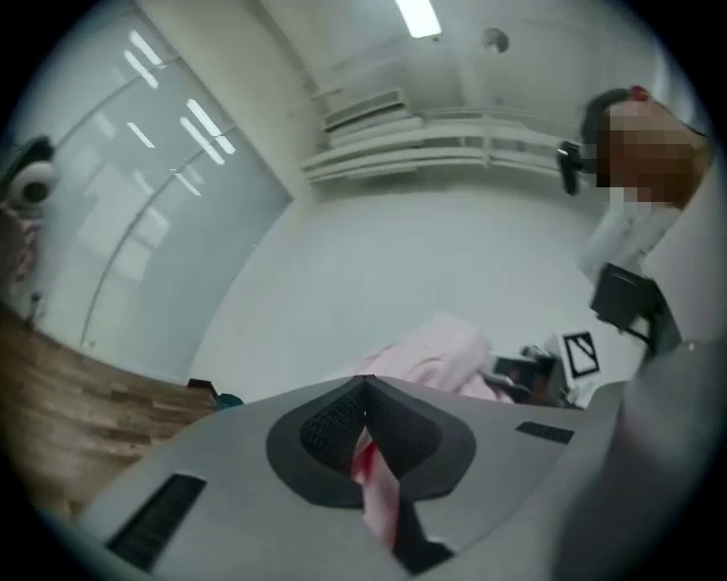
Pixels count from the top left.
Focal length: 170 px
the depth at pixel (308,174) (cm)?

191.7 centimetres

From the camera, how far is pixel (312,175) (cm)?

191.2 centimetres

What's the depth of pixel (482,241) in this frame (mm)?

1026 millimetres

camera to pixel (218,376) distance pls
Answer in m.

1.260 metres

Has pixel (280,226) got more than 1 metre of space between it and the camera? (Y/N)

Y

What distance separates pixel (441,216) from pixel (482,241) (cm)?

41.1 centimetres

